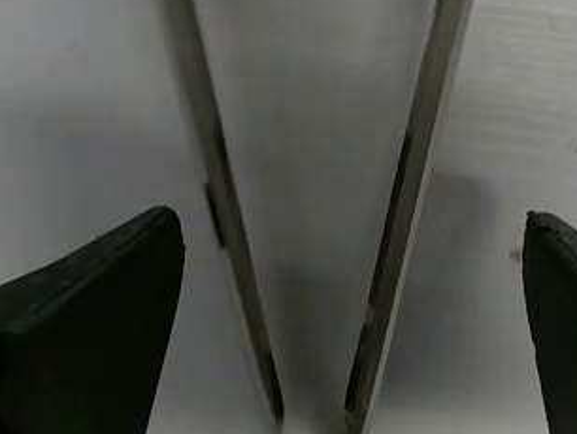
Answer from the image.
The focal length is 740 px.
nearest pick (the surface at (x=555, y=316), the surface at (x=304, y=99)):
the surface at (x=555, y=316)
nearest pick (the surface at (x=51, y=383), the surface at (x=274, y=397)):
the surface at (x=51, y=383)
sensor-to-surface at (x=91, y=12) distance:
0.151 metres
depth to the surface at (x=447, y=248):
0.172 metres
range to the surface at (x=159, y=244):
0.139 metres
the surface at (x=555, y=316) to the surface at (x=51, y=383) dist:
0.075 metres
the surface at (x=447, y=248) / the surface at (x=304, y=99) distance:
0.049 metres
